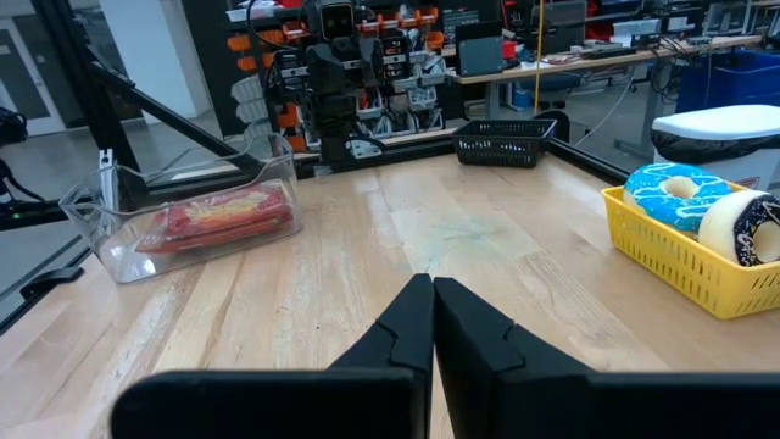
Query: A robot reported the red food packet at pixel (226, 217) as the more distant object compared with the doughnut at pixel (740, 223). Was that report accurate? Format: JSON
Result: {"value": "yes"}
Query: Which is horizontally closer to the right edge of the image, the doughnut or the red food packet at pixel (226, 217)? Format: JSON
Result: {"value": "the doughnut"}
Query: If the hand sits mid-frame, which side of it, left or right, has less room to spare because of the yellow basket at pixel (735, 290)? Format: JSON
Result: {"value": "right"}
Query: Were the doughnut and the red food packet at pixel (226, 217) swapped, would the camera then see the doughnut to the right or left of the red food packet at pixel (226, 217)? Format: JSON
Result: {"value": "left"}
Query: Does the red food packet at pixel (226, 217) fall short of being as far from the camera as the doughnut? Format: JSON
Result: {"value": "no"}
